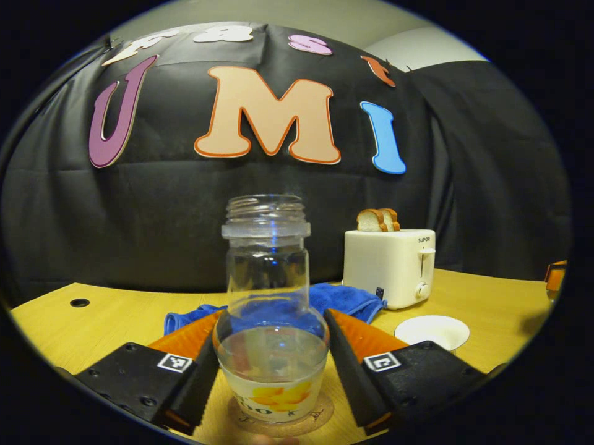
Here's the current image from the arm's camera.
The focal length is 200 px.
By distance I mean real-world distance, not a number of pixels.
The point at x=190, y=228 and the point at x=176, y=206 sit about 3.2 cm from each other.
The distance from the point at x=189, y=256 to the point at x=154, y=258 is 4.3 cm.
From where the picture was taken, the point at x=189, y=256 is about 19.0 cm away.
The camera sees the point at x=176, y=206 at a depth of 18.3 cm.
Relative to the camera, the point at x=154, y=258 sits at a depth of 17.4 cm.
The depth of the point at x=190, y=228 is 19.0 cm.
